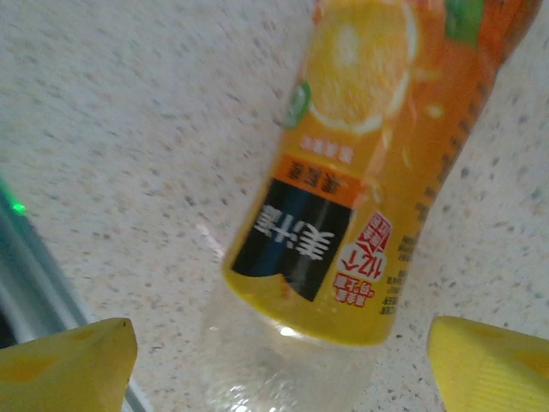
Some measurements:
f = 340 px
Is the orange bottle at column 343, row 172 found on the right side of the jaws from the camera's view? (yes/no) Yes.
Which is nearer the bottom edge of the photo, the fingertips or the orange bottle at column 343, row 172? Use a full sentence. The fingertips are closer to the bottom edge than the orange bottle at column 343, row 172.
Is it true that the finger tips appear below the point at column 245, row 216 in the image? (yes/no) Yes.
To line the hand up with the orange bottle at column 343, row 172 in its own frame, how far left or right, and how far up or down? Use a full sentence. Aligning the claw with the orange bottle at column 343, row 172 in the gripper's own frame takes 1.7 cm to the right and 4.2 cm up.
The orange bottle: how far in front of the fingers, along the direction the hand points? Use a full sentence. Along the tool axis, the orange bottle sits beyond the tool tip by 1.6 cm.
